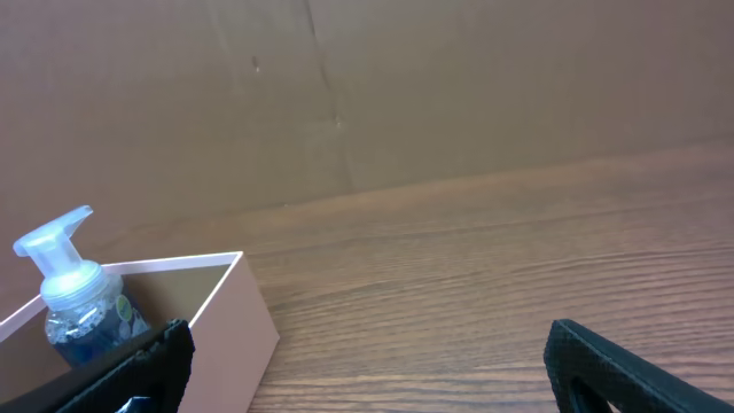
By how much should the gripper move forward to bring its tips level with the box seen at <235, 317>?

6.3 in

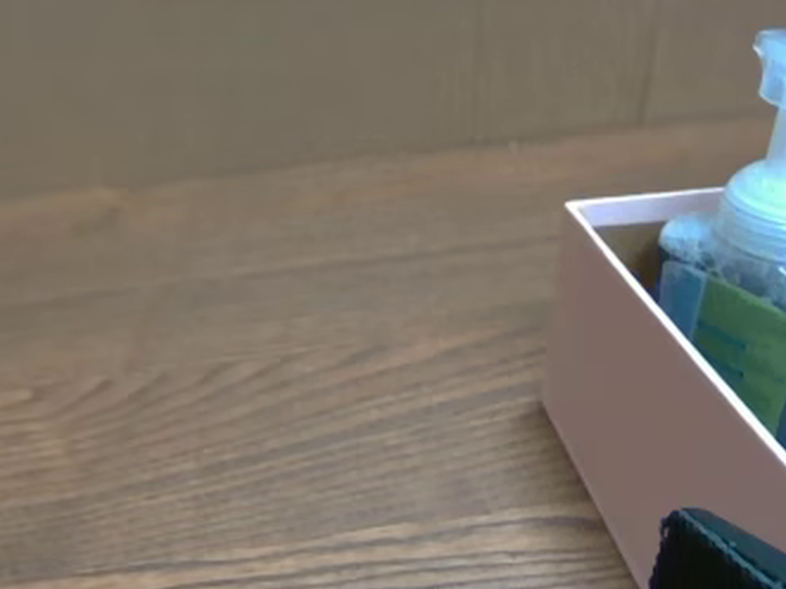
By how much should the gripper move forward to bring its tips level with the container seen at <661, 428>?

4.8 in

